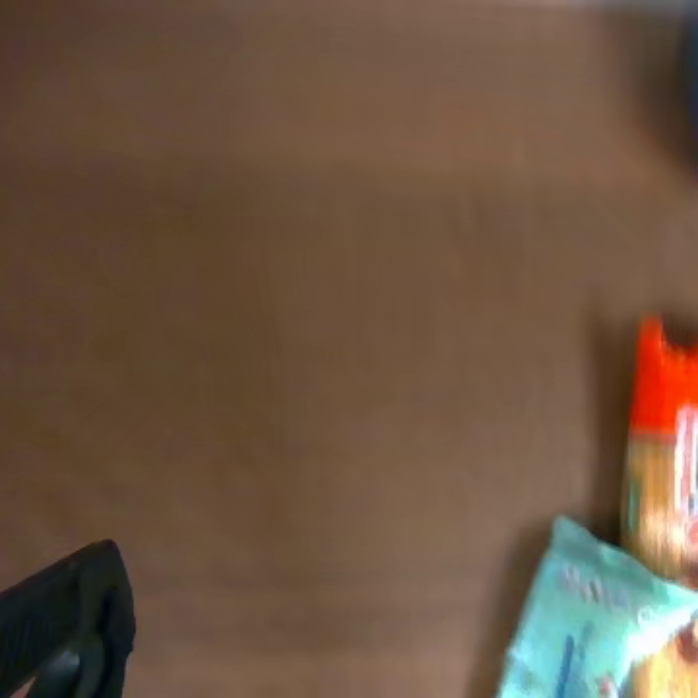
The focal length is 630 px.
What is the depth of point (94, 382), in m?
0.338
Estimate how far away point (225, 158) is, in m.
0.368
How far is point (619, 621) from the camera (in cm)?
32.1
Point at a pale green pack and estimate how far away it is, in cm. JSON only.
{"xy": [603, 617], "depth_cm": 32.3}
